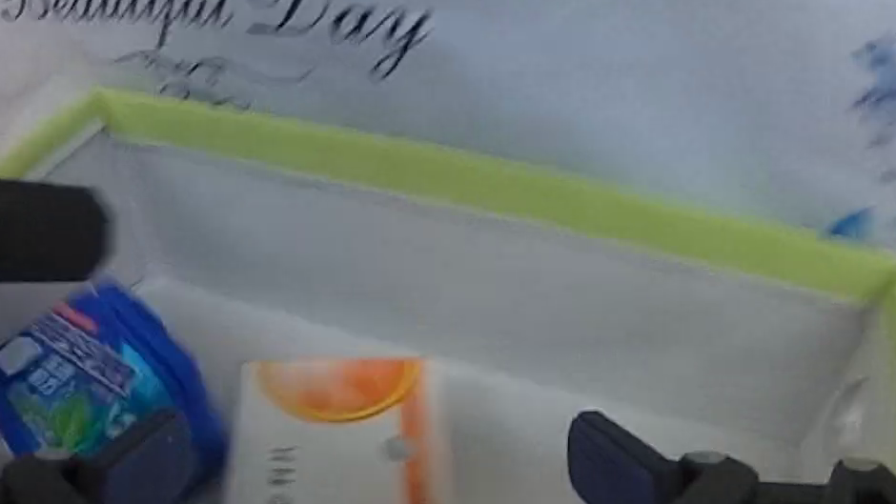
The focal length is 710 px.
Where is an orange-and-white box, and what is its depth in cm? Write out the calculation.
Position in the image: (338, 473)
Opposite edges: (225, 495), (448, 493)
Size in the image = sqrt((448 - 225)^2 + (495 - 493)^2) = 223 px
Physical size ≈ 6.4 cm
Depth = focal length * physical size / size in the image = 710 * 6.4 / 223 = 20.4 cm
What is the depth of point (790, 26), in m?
0.146
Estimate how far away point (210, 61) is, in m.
0.218
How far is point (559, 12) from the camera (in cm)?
16.9
